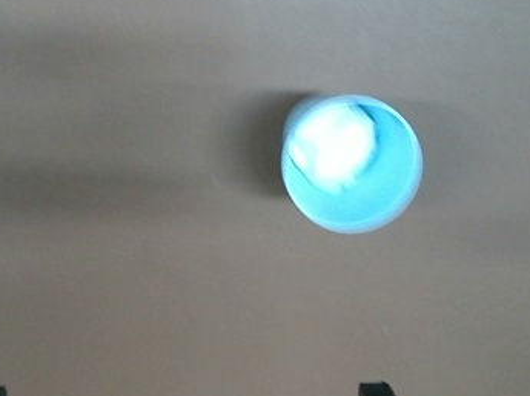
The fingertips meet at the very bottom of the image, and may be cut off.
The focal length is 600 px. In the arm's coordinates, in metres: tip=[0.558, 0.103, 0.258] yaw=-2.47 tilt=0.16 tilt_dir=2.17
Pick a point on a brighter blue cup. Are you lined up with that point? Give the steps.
Brighter blue cup: pixel (380, 192)
Where the gripper would land: (208, 162)
Gap right in the picture ≈ 0.106 m
Gap up in the picture ≈ -0.009 m
Picture right, in the arm's axes = (cos(yaw), sin(yaw)) = (cos(-2.47), sin(-2.47)) = (-0.783, -0.622)
Picture up, in the arm's axes = (-sin(yaw), cos(yaw)) = (0.622, -0.783)
Move = gap right * picture right + gap up * picture up = 0.106 * (-0.783, -0.622) + (-0.009) * (0.622, -0.783) = (-0.089, -0.059) m
Goal = tip + move = (0.558, 0.103) + (-0.089, -0.059) = (0.469, 0.044) m
Length of the move = sqrt((-0.089)^2 + (-0.059)^2) = 0.107 m
Lined up (within 0.02 m)? 0.107 >= 0.02, so no
